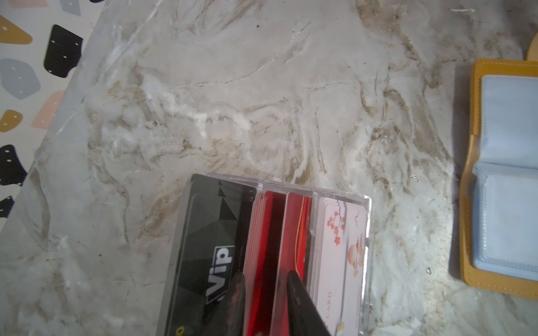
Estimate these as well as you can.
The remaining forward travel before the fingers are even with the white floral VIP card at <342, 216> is 38 millimeters.
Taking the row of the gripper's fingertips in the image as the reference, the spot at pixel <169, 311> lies below it.
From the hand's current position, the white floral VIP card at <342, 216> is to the right.
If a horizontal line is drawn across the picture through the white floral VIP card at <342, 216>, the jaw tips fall below it.
